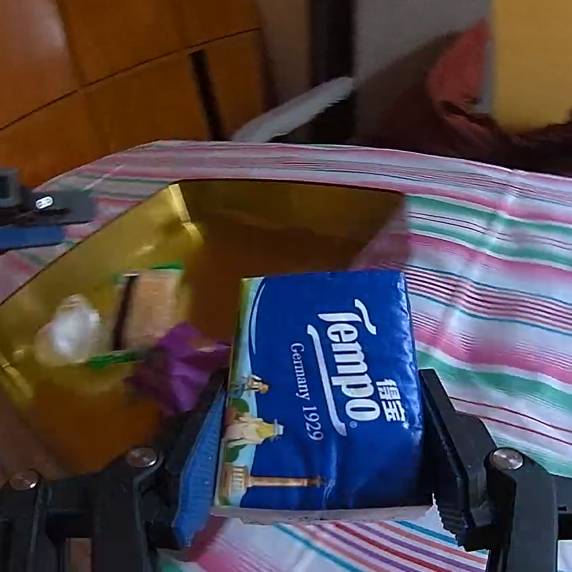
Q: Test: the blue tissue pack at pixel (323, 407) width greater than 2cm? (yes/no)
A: Yes
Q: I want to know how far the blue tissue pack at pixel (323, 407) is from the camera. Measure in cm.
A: 9.8
